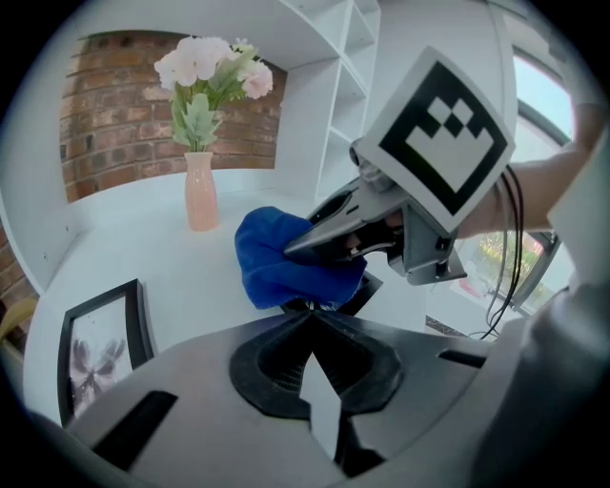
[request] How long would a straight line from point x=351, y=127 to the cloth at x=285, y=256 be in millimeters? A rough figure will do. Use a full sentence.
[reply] The 3D distance between point x=351, y=127 and the cloth at x=285, y=256 comes to 705 millimeters.
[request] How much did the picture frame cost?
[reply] The photo can't show what the frame cost.
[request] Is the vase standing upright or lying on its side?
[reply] Standing upright
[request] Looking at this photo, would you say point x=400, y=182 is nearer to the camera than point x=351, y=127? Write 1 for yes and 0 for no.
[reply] 1
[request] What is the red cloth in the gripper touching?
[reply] The cloth is blue, not red.
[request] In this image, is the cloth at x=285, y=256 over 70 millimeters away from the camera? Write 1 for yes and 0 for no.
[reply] 1
